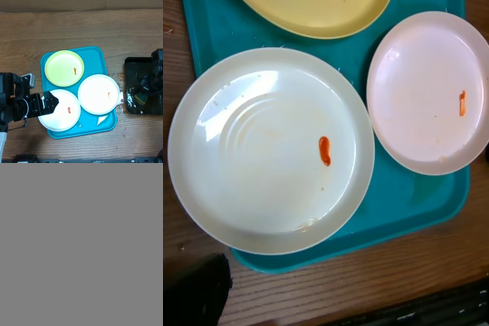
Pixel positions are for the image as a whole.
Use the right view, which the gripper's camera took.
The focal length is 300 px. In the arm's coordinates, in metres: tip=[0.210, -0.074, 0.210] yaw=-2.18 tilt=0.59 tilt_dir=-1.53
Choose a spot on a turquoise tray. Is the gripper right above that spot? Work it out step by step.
Turquoise tray: at (438, 204)
Going straight down, the gripper lands at: (265, 176)
Error right in the image ≈ 0.223 m
Error up in the image ≈ -0.054 m
Image right, in the arm's axes = (cos(yaw), sin(yaw)) = (cos(-2.18), sin(-2.18)) = (-0.572, -0.820)
Image up, in the arm's axes = (-sin(yaw), cos(yaw)) = (0.820, -0.572)
Move = error right × image right + error up × image up = 0.223 × (-0.572, -0.820) + (-0.054) × (0.820, -0.572) = (-0.172, -0.152) m
New position = tip + move = (0.210, -0.074) + (-0.172, -0.152) = (0.038, -0.226) m
Length of the move = √((-0.172)² + (-0.152)²) = 0.230 m
Lined up (within 0.02 m)? 0.230 ≥ 0.02, so no
